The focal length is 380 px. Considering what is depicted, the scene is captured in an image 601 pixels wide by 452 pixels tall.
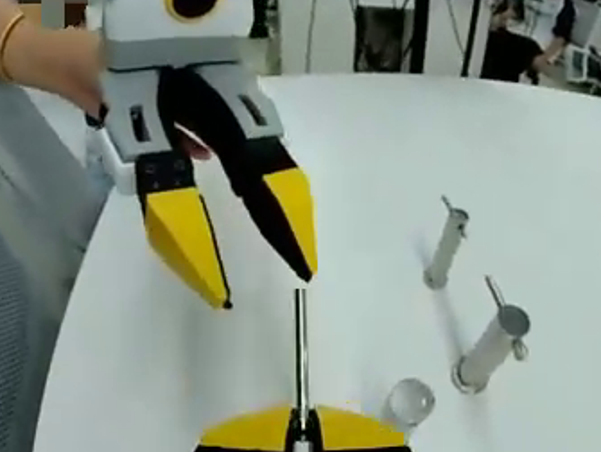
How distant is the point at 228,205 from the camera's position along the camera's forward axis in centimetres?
32.6

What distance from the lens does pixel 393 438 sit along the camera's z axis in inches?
3.23

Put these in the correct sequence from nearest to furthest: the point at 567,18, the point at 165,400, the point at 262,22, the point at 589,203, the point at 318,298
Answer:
the point at 165,400, the point at 318,298, the point at 589,203, the point at 567,18, the point at 262,22

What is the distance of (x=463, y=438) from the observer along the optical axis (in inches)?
6.92

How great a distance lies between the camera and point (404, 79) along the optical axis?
0.551 m

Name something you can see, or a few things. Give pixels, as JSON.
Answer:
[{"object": "slim silver cotter pin", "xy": [298, 338]}]

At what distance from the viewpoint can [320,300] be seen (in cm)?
25.1

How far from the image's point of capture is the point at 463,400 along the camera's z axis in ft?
0.635

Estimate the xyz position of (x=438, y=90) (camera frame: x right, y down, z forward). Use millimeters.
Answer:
(210, -205, 523)

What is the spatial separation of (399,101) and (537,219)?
256 millimetres

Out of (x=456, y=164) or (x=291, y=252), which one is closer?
(x=291, y=252)

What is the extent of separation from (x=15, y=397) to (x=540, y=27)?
102.99 inches

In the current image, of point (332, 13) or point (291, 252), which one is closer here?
point (291, 252)

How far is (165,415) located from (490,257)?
0.853ft

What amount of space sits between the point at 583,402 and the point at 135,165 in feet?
0.967

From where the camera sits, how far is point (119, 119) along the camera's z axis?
5.94 inches

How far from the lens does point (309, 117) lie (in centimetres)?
44.8

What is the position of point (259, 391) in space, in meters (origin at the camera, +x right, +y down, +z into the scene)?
(-0.023, 0.095, 0.202)
